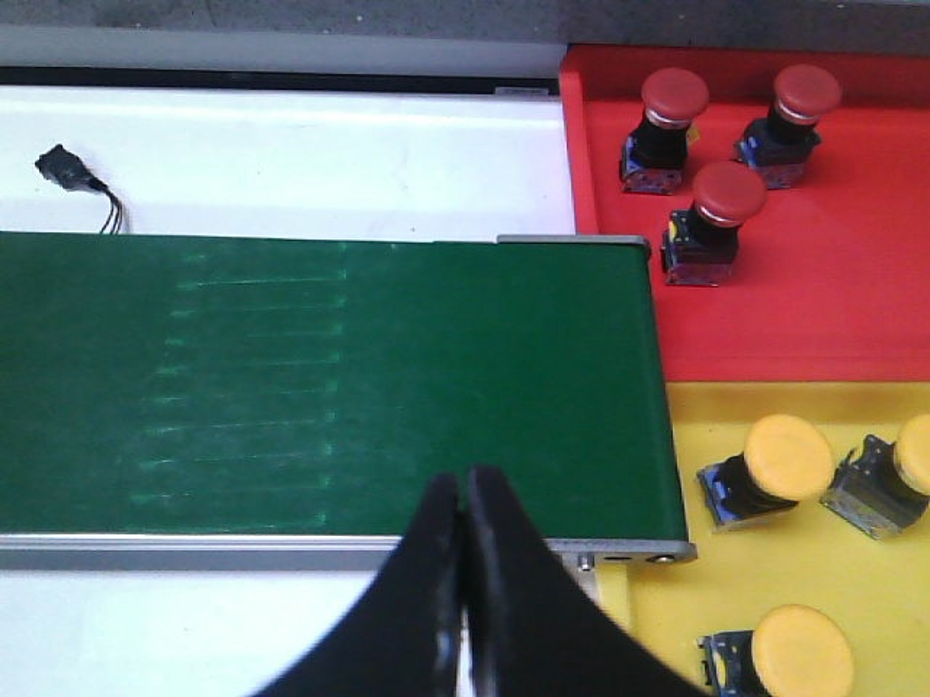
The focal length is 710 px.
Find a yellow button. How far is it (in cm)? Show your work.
Position in the image: (802, 654)
Edge pixels: (751, 650), (850, 650)
Span in pixels = 850 - 751 = 99 px
Physical span: about 3.7 cm
Depth = focal length * physical span / span in pixels = 710 * 3.7 / 99 = 26.5 cm
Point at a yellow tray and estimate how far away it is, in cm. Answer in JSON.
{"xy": [808, 558], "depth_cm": 36.0}
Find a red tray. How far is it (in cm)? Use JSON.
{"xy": [824, 301], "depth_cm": 43.1}
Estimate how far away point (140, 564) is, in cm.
33.1
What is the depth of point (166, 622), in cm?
33.8
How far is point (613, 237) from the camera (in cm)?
36.6
